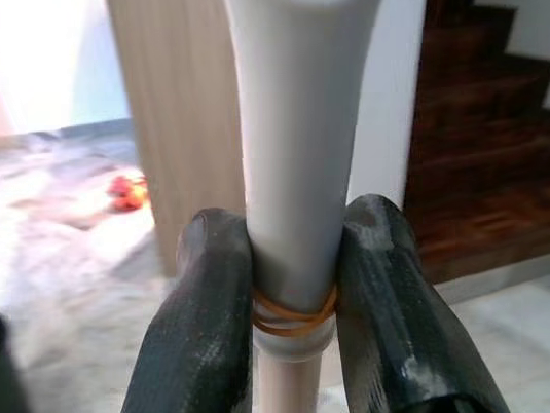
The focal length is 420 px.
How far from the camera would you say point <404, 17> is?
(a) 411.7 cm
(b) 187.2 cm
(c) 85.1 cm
c
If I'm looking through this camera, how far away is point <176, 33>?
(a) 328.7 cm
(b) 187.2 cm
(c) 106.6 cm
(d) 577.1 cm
c
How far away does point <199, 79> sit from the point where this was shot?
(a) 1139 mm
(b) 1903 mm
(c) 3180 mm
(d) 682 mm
a
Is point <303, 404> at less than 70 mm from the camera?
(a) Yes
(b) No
b
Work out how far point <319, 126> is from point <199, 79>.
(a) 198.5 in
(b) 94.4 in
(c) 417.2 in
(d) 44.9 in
d
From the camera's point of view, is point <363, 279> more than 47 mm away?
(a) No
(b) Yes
b
